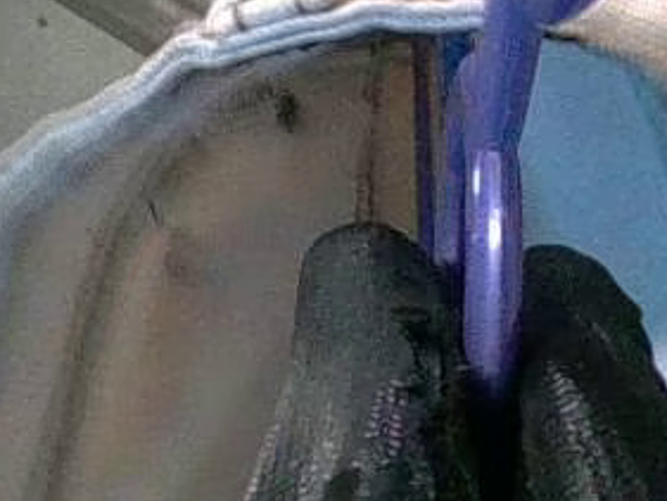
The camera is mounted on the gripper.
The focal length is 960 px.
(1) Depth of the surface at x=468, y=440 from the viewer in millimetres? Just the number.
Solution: 69
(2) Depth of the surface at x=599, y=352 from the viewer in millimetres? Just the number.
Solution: 72
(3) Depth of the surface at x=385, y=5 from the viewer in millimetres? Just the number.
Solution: 99
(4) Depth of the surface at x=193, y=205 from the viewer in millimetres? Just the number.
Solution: 127
